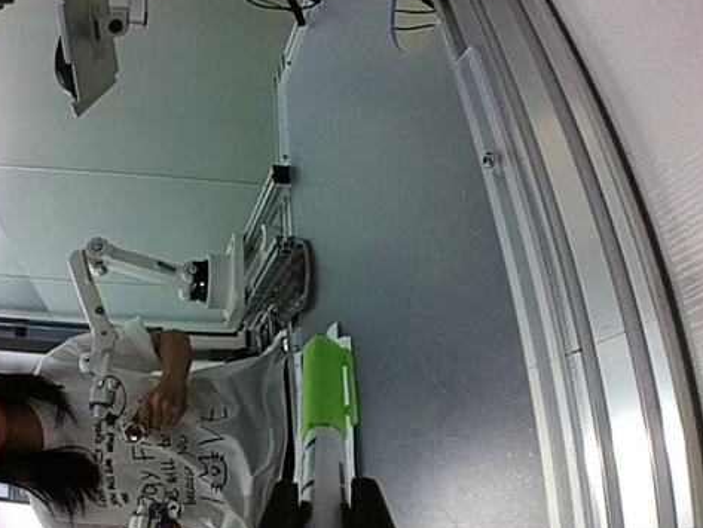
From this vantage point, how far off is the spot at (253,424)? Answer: 0.915 m
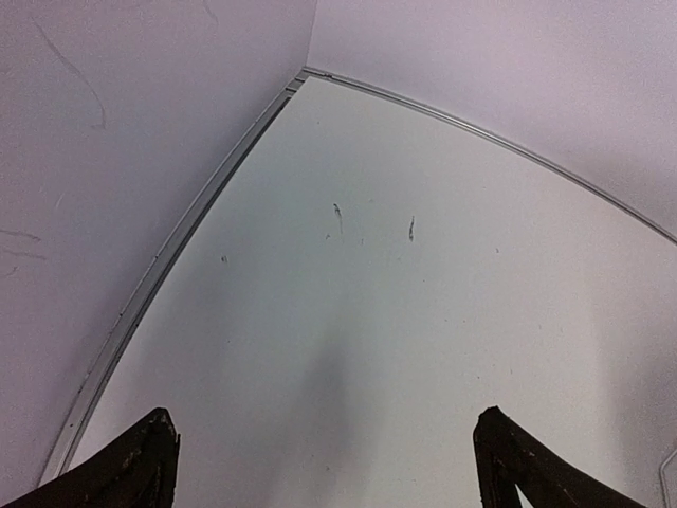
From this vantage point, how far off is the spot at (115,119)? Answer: 0.171 m
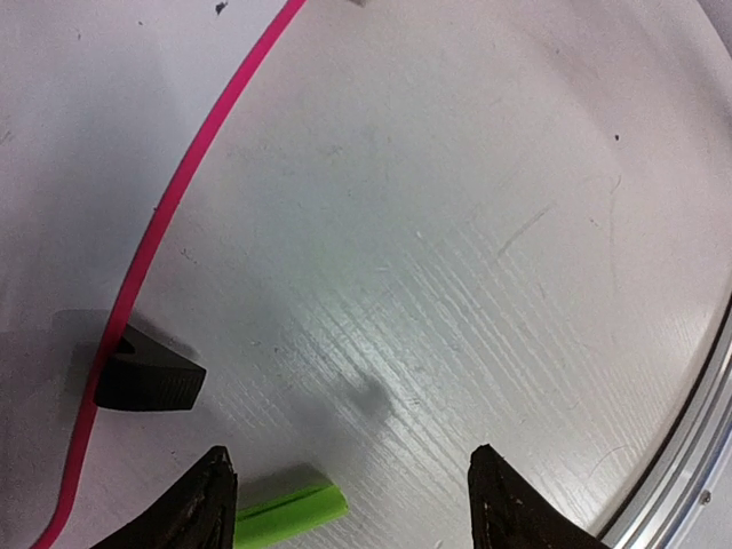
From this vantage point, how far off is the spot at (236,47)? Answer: 0.086 m
